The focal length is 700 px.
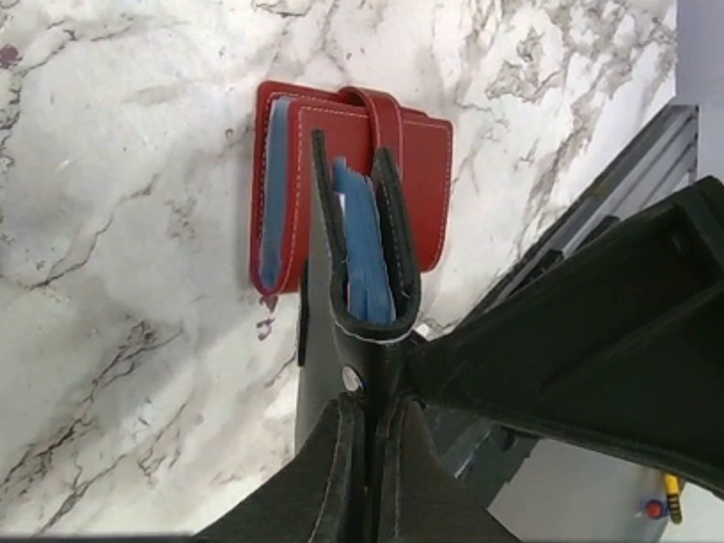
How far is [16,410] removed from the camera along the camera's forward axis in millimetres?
211

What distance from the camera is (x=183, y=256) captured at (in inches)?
9.83

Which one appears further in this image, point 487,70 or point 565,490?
point 565,490

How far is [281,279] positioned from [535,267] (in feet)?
0.839

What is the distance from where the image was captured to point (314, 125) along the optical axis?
0.260 meters

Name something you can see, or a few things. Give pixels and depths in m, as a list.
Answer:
- red wallet (430, 178): 0.320 m
- black card holder (398, 275): 0.132 m

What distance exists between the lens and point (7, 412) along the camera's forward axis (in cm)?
20.8

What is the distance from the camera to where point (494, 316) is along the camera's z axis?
6.82 inches

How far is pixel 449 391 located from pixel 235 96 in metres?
0.141

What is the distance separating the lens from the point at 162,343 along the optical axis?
24.7 cm

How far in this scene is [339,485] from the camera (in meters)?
0.093

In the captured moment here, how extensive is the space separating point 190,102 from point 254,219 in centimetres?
4.9

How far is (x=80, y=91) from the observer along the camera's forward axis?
0.700 feet

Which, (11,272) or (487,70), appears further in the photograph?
(487,70)

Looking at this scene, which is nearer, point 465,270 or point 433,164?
point 433,164

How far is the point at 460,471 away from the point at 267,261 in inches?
9.05

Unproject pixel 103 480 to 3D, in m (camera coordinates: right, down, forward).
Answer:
(-0.088, 0.071, 0.237)

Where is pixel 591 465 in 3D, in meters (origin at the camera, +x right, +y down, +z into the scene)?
(0.218, 0.184, 0.634)
